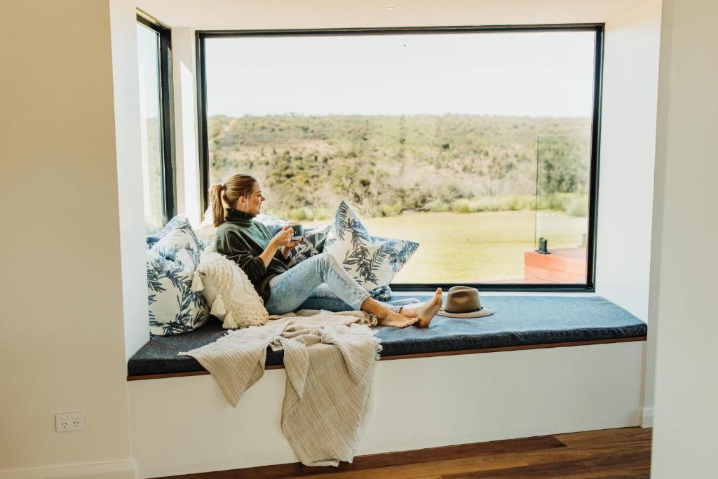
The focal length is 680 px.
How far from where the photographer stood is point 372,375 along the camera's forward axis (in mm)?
2982

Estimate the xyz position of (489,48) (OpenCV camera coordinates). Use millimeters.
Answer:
(796, -1162, 4125)

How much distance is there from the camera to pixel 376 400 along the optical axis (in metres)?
3.02

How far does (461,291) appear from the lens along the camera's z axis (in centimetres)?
353

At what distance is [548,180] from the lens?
422cm

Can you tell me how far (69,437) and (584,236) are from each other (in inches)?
121

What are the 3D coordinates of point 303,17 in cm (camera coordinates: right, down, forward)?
(-31, -122, 373)

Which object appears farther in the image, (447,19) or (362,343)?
(447,19)

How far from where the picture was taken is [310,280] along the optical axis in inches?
132

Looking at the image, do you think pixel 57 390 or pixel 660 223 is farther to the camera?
pixel 660 223

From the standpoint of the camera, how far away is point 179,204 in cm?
400

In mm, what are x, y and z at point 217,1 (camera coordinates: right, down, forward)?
(-700, -1182, 3357)

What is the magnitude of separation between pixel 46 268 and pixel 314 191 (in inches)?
74.0

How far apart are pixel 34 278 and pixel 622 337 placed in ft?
8.72

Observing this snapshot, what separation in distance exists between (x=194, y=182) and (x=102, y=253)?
1.50 meters

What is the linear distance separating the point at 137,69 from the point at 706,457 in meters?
2.53

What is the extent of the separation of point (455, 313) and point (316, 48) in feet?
5.99

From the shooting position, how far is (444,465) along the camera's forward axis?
295 cm

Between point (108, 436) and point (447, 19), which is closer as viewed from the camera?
point (108, 436)

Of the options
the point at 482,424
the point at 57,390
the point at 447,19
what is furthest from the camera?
the point at 447,19

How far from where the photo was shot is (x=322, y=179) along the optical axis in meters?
4.21

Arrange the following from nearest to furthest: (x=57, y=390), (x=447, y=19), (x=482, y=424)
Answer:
(x=57, y=390)
(x=482, y=424)
(x=447, y=19)

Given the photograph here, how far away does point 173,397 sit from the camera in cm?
280
